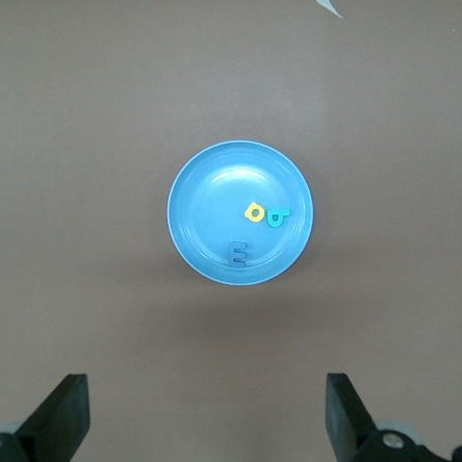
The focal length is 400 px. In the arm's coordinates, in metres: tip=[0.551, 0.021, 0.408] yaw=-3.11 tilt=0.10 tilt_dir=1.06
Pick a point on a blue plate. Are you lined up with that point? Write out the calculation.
Blue plate: pixel (241, 210)
Where the gripper would land: (242, 223)
Error right in the image ≈ 0.000 m
Error up in the image ≈ 0.018 m
Image right, in the arm's axes = (cos(yaw), sin(yaw)) = (cos(-3.11), sin(-3.11)) = (-1.000, -0.032)
Image up, in the arm's axes = (-sin(yaw), cos(yaw)) = (0.032, -1.000)
Move = error right × image right + error up × image up = 0.000 × (-1.000, -0.032) + 0.018 × (0.032, -1.000) = (0.001, -0.018) m
Target = tip + move = (0.551, 0.021) + (0.001, -0.018) = (0.552, 0.003) m
Distance to move = √(0.001² + (-0.018)²) = 0.018 m
Lined up (within 0.02 m)? 0.018 < 0.02, so yes
